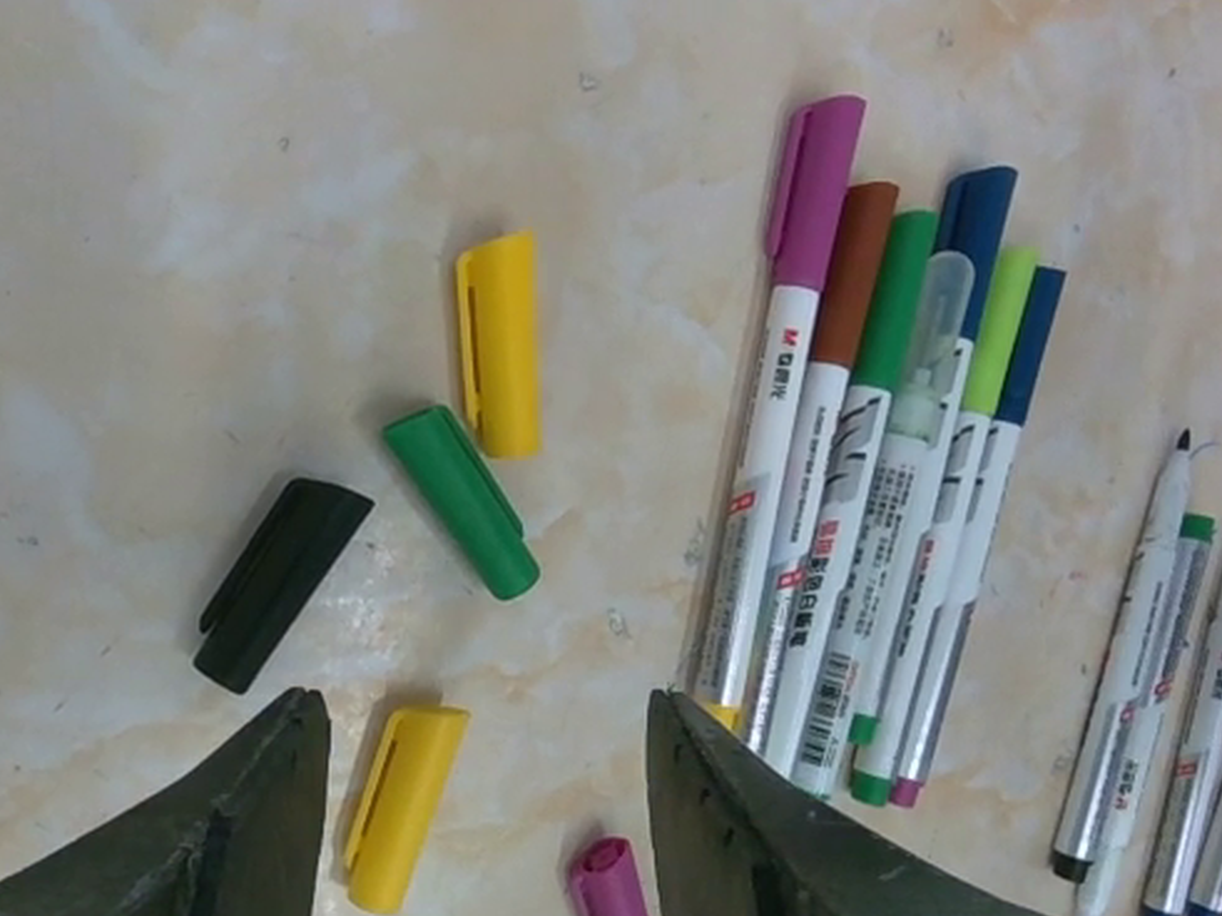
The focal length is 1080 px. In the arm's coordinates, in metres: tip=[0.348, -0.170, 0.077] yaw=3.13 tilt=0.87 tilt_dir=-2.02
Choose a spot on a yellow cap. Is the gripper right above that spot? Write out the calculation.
Yellow cap: pixel (419, 740)
Where the gripper would land: (338, 650)
Gap right in the image ≈ 0.013 m
Gap up in the image ≈ -0.018 m
Image right, in the arm's axes = (cos(yaw), sin(yaw)) = (cos(3.13), sin(3.13)) = (-1.000, 0.012)
Image up, in the arm's axes = (-sin(yaw), cos(yaw)) = (-0.012, -1.000)
Move = gap right * image right + gap up * image up = 0.013 * (-1.000, 0.012) + (-0.018) * (-0.012, -1.000) = (-0.013, 0.018) m
Goal = tip + move = (0.348, -0.170) + (-0.013, 0.018) = (0.335, -0.152) m
Length of the move = sqrt((-0.013)^2 + 0.018^2) = 0.022 m
Lined up (within 0.02 m)? 0.022 >= 0.02, so no
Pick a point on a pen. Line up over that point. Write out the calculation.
Pen: pixel (1146, 598)
Where the gripper would land: (338, 650)
Gap right in the image ≈ 0.249 m
Gap up in the image ≈ -0.004 m
Image right, in the arm's axes = (cos(yaw), sin(yaw)) = (cos(3.13), sin(3.13)) = (-1.000, 0.012)
Image up, in the arm's axes = (-sin(yaw), cos(yaw)) = (-0.012, -1.000)
Move = gap right * image right + gap up * image up = 0.249 * (-1.000, 0.012) + (-0.004) * (-0.012, -1.000) = (-0.249, 0.007) m
Goal = tip + move = (0.348, -0.170) + (-0.249, 0.007) = (0.099, -0.163) m
Length of the move = sqrt((-0.249)^2 + 0.007^2) = 0.249 m
Lined up before the move (within 0.02 m)? 0.249 >= 0.02, so no
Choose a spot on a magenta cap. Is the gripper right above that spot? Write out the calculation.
Magenta cap: pixel (603, 872)
Where the gripper would land: (338, 650)
Gap right in the image ≈ 0.057 m
Gap up in the image ≈ -0.051 m
Image right, in the arm's axes = (cos(yaw), sin(yaw)) = (cos(3.13), sin(3.13)) = (-1.000, 0.012)
Image up, in the arm's axes = (-sin(yaw), cos(yaw)) = (-0.012, -1.000)
Move = gap right * image right + gap up * image up = 0.057 * (-1.000, 0.012) + (-0.051) * (-0.012, -1.000) = (-0.056, 0.052) m
Goal = tip + move = (0.348, -0.170) + (-0.056, 0.052) = (0.292, -0.118) m
Length of the move = sqrt((-0.056)^2 + 0.052^2) = 0.076 m
Lined up (within 0.02 m)? 0.076 >= 0.02, so no
